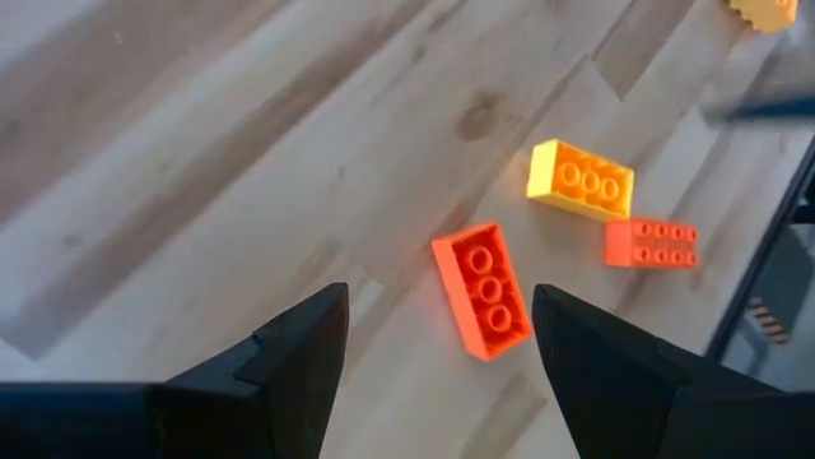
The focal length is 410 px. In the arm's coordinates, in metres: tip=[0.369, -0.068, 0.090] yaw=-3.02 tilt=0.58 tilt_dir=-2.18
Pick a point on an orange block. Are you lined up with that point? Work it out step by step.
Orange block: pixel (479, 279)
Spot straight below the gripper: (346, 286)
Error right in the image ≈ 0.063 m
Error up in the image ≈ 0.003 m
Image right, in the arm's axes = (cos(yaw), sin(yaw)) = (cos(-3.02), sin(-3.02)) = (-0.993, -0.121)
Image up, in the arm's axes = (-sin(yaw), cos(yaw)) = (0.121, -0.993)
Move = error right · image right + error up · image up = 0.063 · (-0.993, -0.121) + 0.003 · (0.121, -0.993) = (-0.062, -0.011) m
New position = tip + move = (0.369, -0.068) + (-0.062, -0.011) = (0.307, -0.079) m
Distance to move = √((-0.062)² + (-0.011)²) = 0.063 m
Lined up (within 0.02 m)? 0.063 ≥ 0.02, so no
